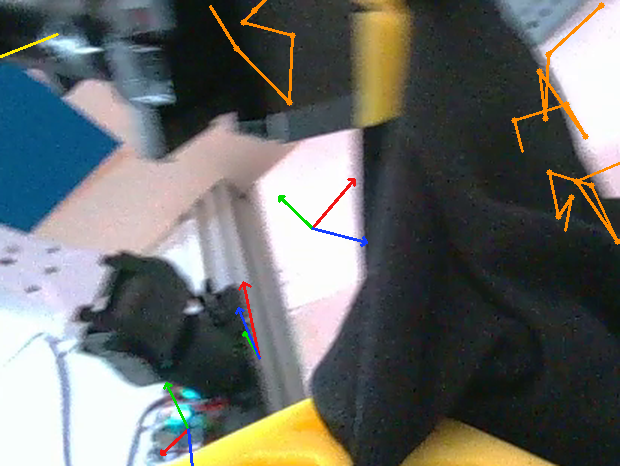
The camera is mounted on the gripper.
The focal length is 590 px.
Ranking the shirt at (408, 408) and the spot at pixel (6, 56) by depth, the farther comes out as the spot at pixel (6, 56).
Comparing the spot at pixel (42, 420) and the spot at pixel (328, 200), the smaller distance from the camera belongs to the spot at pixel (328, 200).
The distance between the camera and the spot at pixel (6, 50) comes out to 24.6 centimetres.
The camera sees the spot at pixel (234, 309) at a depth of 59.4 centimetres.
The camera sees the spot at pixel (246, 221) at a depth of 69.6 centimetres.
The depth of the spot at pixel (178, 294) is 48.4 centimetres.
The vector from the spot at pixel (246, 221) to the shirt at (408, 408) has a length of 62.5 centimetres.
